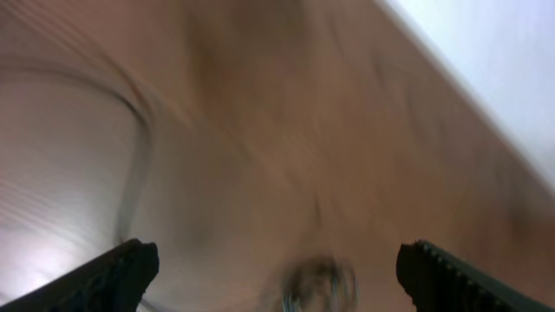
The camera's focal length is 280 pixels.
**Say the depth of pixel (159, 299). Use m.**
About 0.349 metres.

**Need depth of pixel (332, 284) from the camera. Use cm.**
It's about 46.1 centimetres away.

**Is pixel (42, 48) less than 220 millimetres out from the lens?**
no

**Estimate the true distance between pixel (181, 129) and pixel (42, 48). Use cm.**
About 15.9 centimetres, straight-line.

